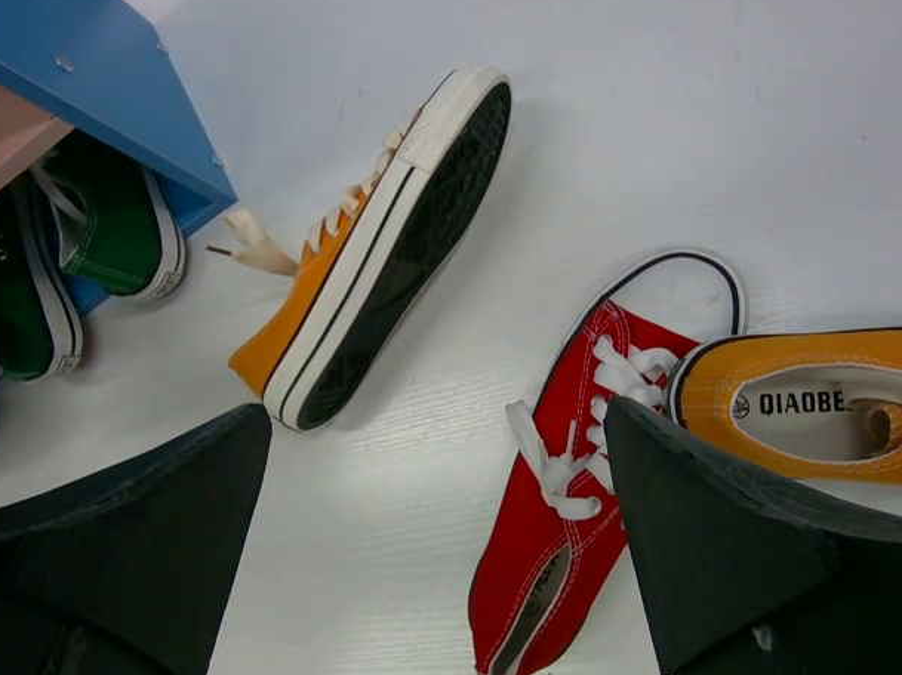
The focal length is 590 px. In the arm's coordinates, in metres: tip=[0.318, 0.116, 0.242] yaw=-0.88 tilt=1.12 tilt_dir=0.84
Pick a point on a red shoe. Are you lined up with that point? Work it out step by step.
Red shoe: pixel (557, 541)
Going straight down, the gripper lands at: (547, 444)
Offset right in the picture ≈ 0.005 m
Offset up in the picture ≈ -0.048 m
Picture right, in the arm's axes = (cos(yaw), sin(yaw)) = (cos(-0.88), sin(-0.88)) = (0.637, -0.771)
Picture up, in the arm's axes = (-sin(yaw), cos(yaw)) = (0.771, 0.637)
Move = offset right · picture right + offset up · picture up = 0.005 · (0.637, -0.771) + (-0.048) · (0.771, 0.637) = (-0.034, -0.034) m
Goal = tip + move = (0.318, 0.116) + (-0.034, -0.034) = (0.284, 0.082) m
Distance to move = √((-0.034)² + (-0.034)²) = 0.048 m
Lined up (within 0.02 m)? 0.048 ≥ 0.02, so no
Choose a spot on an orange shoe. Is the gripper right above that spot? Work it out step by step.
Orange shoe: pixel (375, 249)
Going straight down, the gripper lands at: (547, 444)
Offset right in the picture ≈ -0.082 m
Offset up in the picture ≈ 0.104 m
Picture right, in the arm's axes = (cos(yaw), sin(yaw)) = (cos(-0.88), sin(-0.88)) = (0.637, -0.771)
Picture up, in the arm's axes = (-sin(yaw), cos(yaw)) = (0.771, 0.637)
Move = offset right · picture right + offset up · picture up = -0.082 · (0.637, -0.771) + 0.104 · (0.771, 0.637) = (0.028, 0.129) m
Goal = tip + move = (0.318, 0.116) + (0.028, 0.129) = (0.346, 0.245) m
Distance to move = √(0.028² + 0.129²) = 0.132 m
Lined up (within 0.02 m)? 0.132 ≥ 0.02, so no
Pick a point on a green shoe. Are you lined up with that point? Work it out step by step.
Green shoe: pixel (119, 231)
Going straight down, the gripper lands at: (547, 444)
Offset right in the picture ≈ -0.277 m
Offset up in the picture ≈ 0.146 m
Picture right, in the arm's axes = (cos(yaw), sin(yaw)) = (cos(-0.88), sin(-0.88)) = (0.637, -0.771)
Picture up, in the arm's axes = (-sin(yaw), cos(yaw)) = (0.771, 0.637)
Move = offset right · picture right + offset up · picture up = -0.277 · (0.637, -0.771) + 0.146 · (0.771, 0.637) = (-0.064, 0.307) m
Goal = tip + move = (0.318, 0.116) + (-0.064, 0.307) = (0.254, 0.423) m
Distance to move = √((-0.064)² + 0.307²) = 0.314 m
Lined up (within 0.02 m)? 0.314 ≥ 0.02, so no
